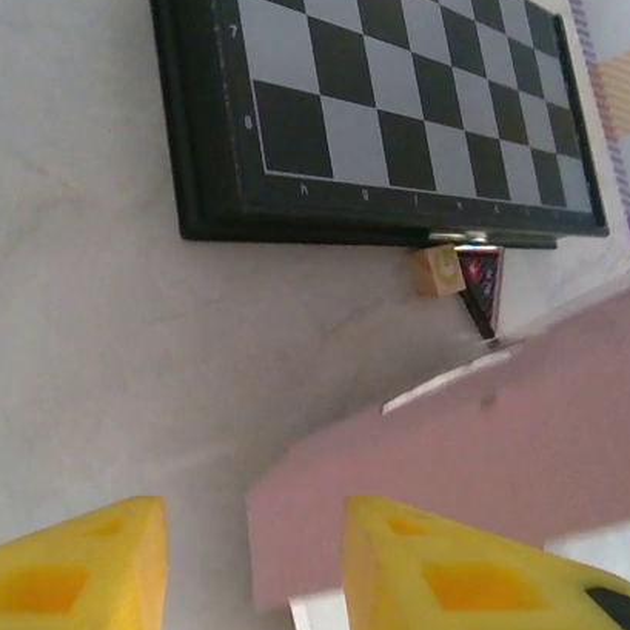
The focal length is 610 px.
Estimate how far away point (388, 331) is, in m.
0.338
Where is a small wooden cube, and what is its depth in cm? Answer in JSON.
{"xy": [438, 274], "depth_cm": 35.3}
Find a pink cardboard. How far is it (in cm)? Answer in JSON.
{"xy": [592, 430], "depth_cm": 13.4}
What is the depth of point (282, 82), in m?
0.260
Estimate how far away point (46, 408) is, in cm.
21.3
